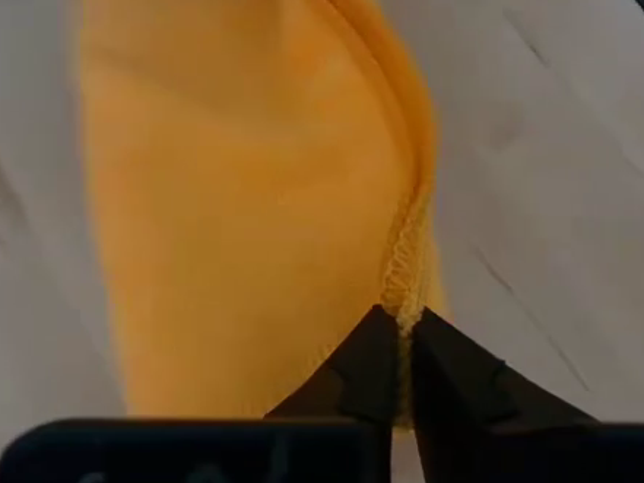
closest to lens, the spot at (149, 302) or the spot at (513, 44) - The spot at (149, 302).
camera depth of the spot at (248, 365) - 139mm.
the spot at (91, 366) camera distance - 140mm.
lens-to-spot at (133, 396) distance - 138mm.
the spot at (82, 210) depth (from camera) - 153mm.
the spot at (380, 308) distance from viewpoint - 101mm.
